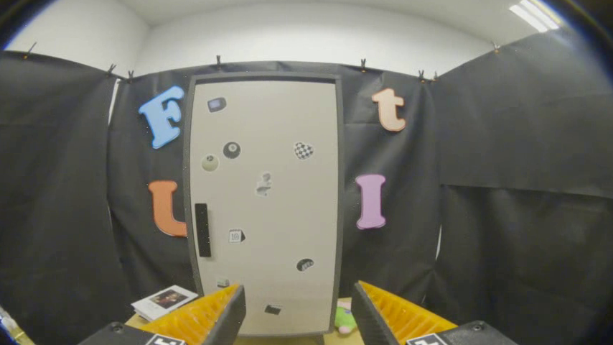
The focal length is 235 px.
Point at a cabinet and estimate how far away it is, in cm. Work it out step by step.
Position in the image: (265, 204)
Opposite edges: (184, 204), (341, 204)
Apparent span = 341 - 184 = 157 px
True span ≈ 38.7 cm
Depth = focal length · true span / apparent span = 235 · 38.7 / 157 = 57.9 cm
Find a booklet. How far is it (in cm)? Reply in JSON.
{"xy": [165, 302], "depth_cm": 76.0}
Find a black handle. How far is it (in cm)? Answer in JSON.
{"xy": [203, 229], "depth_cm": 54.7}
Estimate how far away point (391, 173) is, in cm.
115.9
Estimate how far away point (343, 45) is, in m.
1.081
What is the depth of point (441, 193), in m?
1.185
